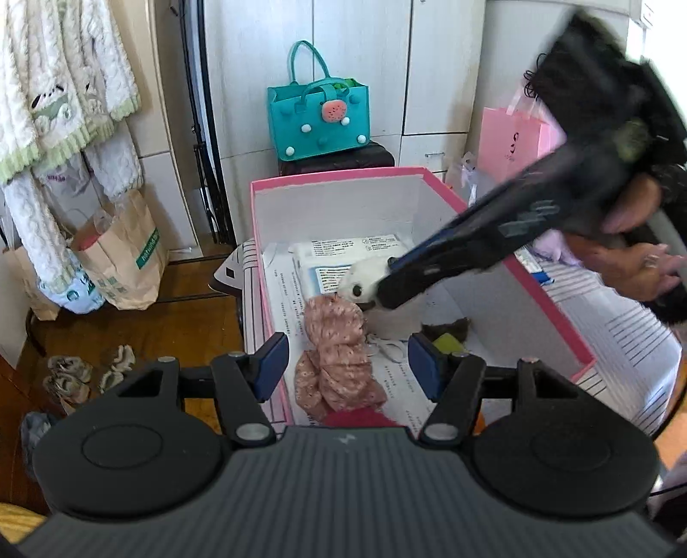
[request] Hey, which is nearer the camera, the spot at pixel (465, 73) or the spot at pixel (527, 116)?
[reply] The spot at pixel (527, 116)
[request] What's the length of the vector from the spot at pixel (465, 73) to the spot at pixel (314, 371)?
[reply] About 129.5 centimeters
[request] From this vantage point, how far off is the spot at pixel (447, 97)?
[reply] About 111.7 centimeters
